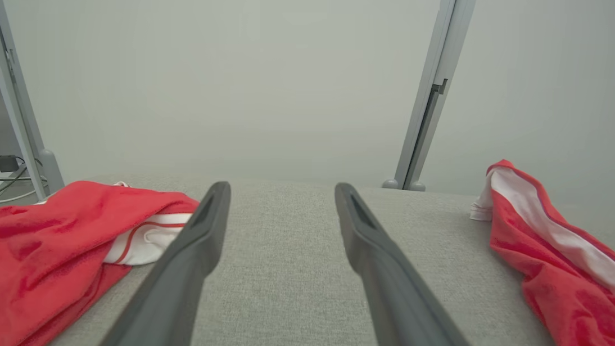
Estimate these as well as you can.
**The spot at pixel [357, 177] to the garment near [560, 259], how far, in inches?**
roughly 19.4 in

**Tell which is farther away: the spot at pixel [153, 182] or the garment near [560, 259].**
the spot at pixel [153, 182]

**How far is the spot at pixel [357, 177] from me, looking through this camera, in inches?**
roughly 28.8 in

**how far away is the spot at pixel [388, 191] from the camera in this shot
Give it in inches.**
roughly 17.0 in

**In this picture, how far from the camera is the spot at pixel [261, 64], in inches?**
roughly 23.9 in

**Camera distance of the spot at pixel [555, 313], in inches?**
roughly 8.1 in

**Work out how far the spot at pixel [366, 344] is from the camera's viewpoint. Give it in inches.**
roughly 7.9 in

